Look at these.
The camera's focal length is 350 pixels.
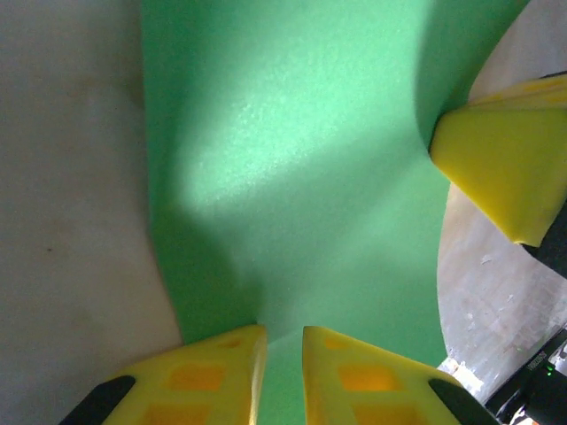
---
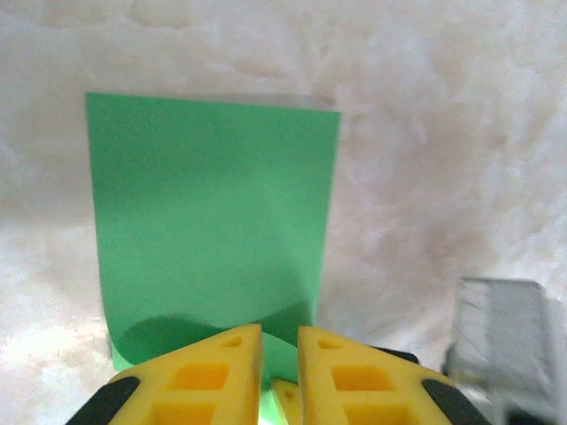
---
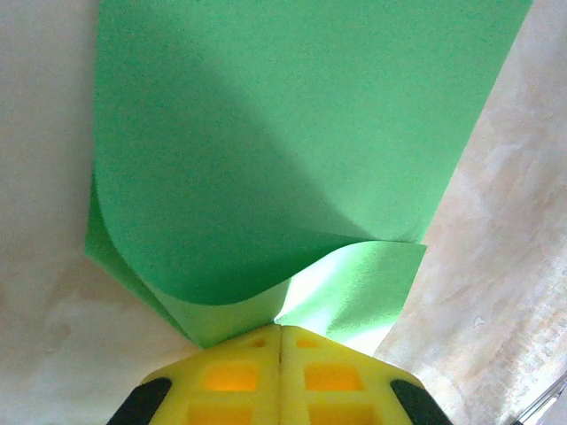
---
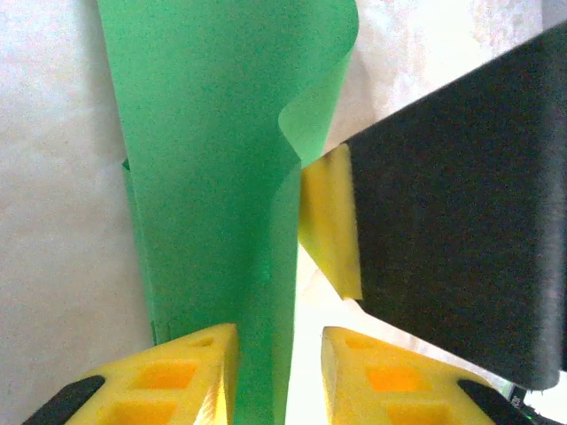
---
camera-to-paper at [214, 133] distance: 10.2 cm.
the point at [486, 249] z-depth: 5.6 cm.
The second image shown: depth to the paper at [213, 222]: 14.0 cm.
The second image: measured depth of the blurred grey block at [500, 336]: 9.8 cm.
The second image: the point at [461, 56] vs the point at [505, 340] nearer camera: The point at [505, 340].
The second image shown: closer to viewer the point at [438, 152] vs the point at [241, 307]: The point at [241, 307].
